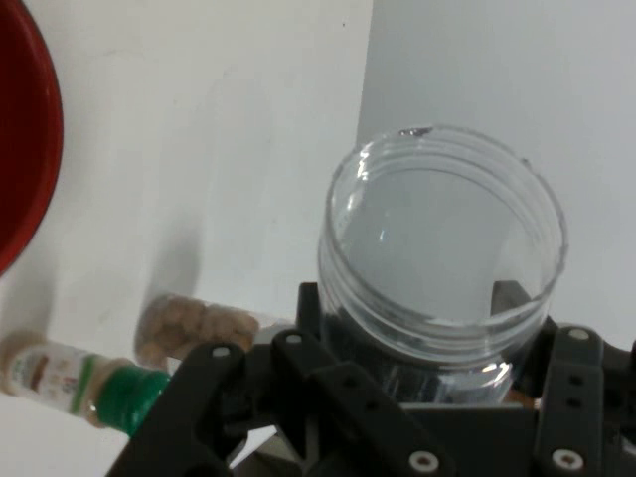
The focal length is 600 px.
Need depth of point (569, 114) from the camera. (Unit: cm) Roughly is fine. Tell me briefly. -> Looking through the camera, point (569, 114) is about 82 centimetres away.
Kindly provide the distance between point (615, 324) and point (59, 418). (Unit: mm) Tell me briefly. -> The vector from point (615, 324) to point (59, 418) has a length of 743 millimetres.
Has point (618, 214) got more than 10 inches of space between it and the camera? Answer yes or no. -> yes
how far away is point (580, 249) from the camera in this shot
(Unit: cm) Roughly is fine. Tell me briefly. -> Point (580, 249) lies at roughly 85 centimetres from the camera.
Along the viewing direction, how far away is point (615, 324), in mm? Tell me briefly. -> The camera is separated from point (615, 324) by 853 millimetres.
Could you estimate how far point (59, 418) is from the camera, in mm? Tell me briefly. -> Point (59, 418) lies at roughly 398 millimetres from the camera.
